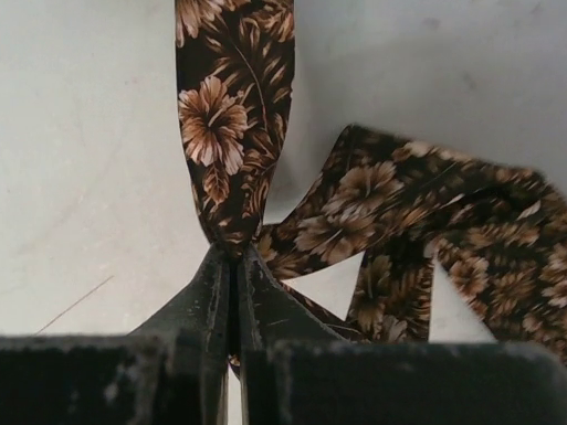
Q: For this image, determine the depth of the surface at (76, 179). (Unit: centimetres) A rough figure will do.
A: 21
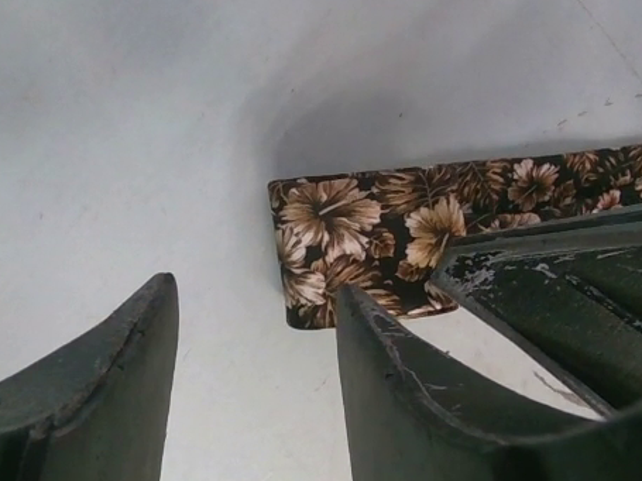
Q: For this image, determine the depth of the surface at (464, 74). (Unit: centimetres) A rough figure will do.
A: 23
